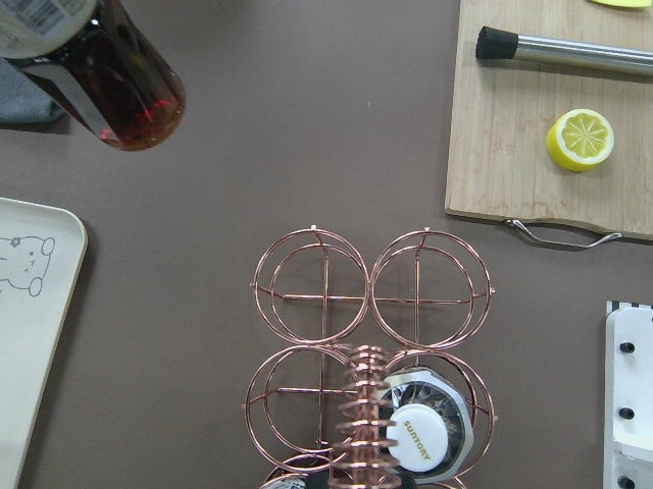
How much is the distance from pixel (x=65, y=126) to pixel (x=634, y=44)? [centimetres] A rough figure will do. -> Approximately 63 cm
How much is the distance from pixel (x=643, y=32) to pixel (x=298, y=270)? [centimetres] A rough figure will do. -> Approximately 48 cm
How much is the distance from pixel (x=415, y=398) to pixel (x=510, y=377)? [centimetres] A rough figure will do. -> Approximately 17 cm
